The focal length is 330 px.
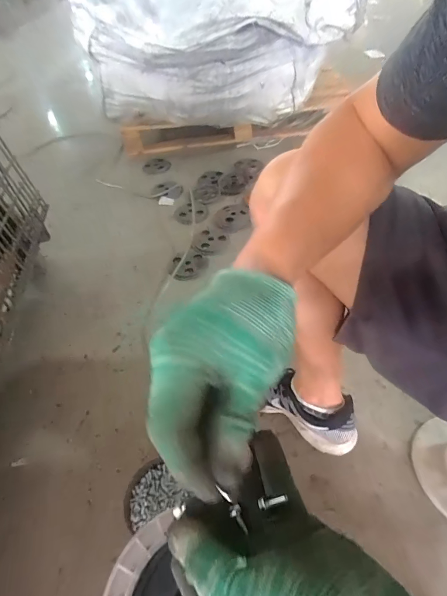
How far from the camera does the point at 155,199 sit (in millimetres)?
1247

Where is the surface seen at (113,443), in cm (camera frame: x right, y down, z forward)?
(-22.9, 30.2, 68.8)

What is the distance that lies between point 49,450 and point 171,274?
0.53 m

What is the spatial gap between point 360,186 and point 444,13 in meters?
0.13

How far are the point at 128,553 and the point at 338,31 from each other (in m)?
1.58

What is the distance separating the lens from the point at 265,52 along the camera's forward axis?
111.3cm

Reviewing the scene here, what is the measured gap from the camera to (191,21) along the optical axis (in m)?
0.99

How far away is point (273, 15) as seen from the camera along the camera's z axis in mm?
1012

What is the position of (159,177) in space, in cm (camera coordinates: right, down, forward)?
(-26.9, -50.4, 135.9)

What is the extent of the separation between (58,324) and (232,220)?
0.62 meters

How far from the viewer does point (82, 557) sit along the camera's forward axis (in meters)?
0.57

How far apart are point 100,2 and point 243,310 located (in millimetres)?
1405

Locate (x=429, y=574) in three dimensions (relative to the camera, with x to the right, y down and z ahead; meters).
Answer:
(0.319, 0.427, 0.513)

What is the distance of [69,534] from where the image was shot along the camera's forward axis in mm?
592

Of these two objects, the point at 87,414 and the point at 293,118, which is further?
the point at 293,118

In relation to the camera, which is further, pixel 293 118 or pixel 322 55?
pixel 293 118

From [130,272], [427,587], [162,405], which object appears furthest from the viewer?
[130,272]

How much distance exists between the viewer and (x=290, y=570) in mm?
161

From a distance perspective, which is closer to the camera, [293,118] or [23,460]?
[23,460]

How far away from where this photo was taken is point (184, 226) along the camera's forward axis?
1.17 metres

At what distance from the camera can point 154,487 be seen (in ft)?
2.06

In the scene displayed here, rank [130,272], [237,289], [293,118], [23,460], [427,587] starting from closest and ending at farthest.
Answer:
1. [237,289]
2. [427,587]
3. [23,460]
4. [130,272]
5. [293,118]

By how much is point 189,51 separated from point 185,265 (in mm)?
692
